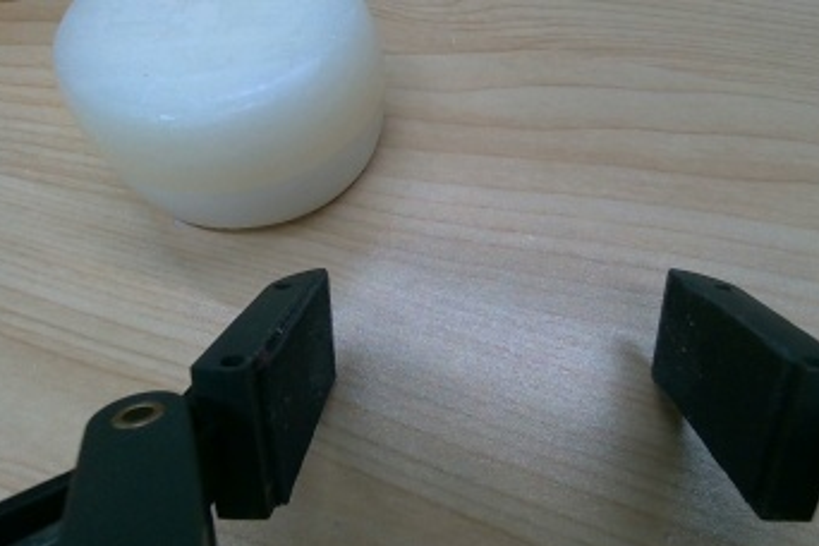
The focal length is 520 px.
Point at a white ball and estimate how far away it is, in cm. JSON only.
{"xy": [221, 89], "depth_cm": 9.4}
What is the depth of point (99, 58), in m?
0.096
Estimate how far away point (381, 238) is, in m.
0.122
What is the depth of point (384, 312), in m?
0.112
